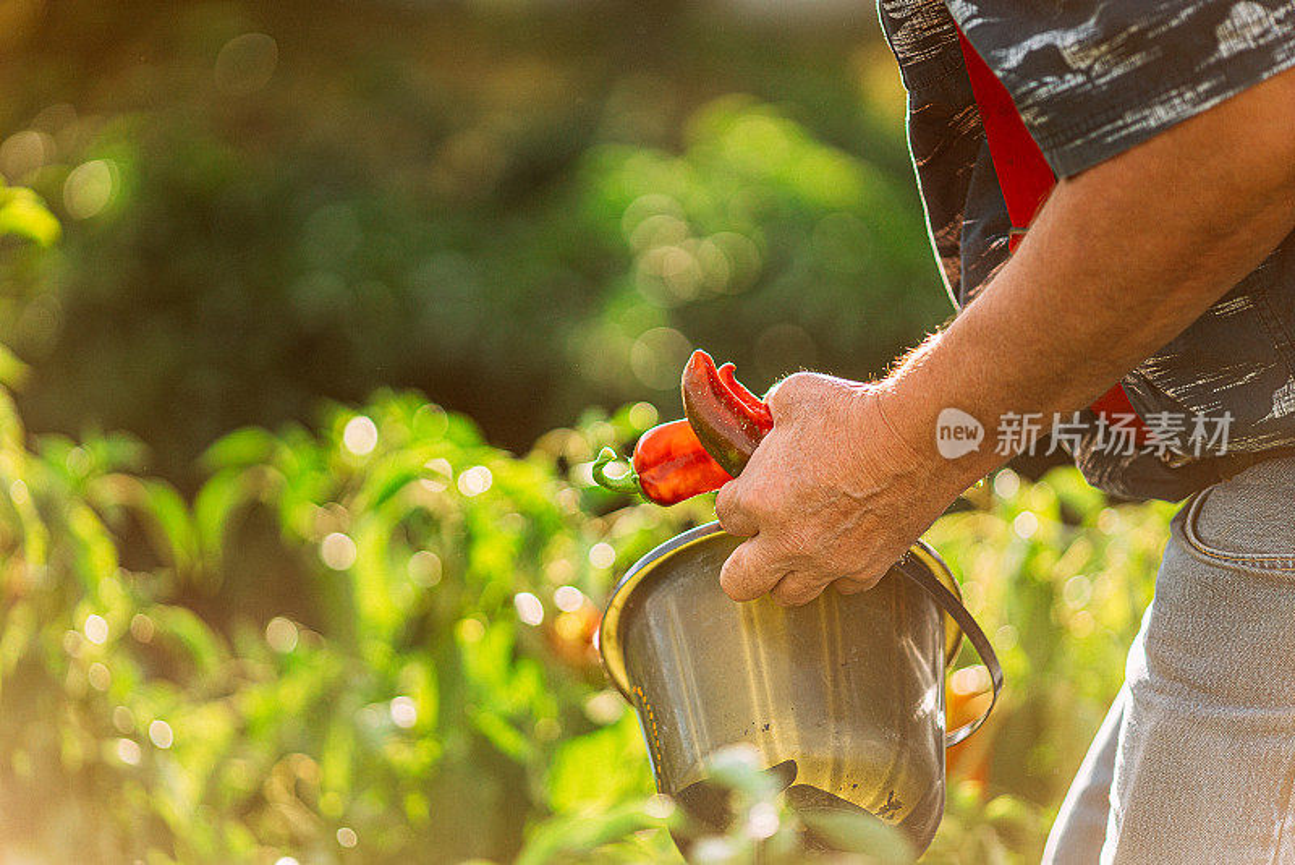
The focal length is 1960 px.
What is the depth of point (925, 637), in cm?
120.0
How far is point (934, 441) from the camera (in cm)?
103.9
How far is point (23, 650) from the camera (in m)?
1.507
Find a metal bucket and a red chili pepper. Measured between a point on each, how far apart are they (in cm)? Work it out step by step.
Metal bucket: pixel (793, 682), depth ≈ 115.8 cm
Red chili pepper: pixel (664, 465), depth ≈ 118.6 cm
Difference in the image plane ≈ 14.9 cm
Depth difference = 118.6 − 115.8 = 2.8 cm
Total distance = √(difference in the image plane² + depth difference²) = √(14.9² + 2.8²) = 15.2 cm
